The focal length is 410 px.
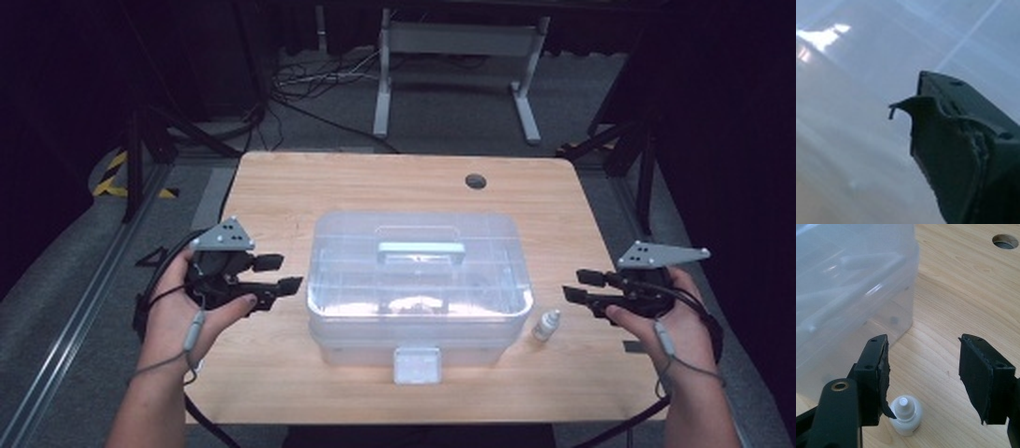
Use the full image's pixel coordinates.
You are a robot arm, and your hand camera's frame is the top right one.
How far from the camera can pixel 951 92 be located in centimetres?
10.5

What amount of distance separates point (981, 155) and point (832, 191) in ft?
0.381

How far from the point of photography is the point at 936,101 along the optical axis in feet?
0.338

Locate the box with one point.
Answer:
(927, 8)

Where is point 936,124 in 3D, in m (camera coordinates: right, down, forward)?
(0.006, 0.003, 0.102)

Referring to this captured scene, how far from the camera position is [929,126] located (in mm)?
106

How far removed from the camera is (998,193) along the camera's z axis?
88 millimetres

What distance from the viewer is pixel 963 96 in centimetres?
10.4

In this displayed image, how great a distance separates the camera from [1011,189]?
0.088 metres

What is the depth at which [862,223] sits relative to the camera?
18.3 cm

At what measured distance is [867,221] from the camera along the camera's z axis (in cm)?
18.3

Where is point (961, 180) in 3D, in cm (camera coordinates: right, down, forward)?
(1.1, 1.5, 9.2)
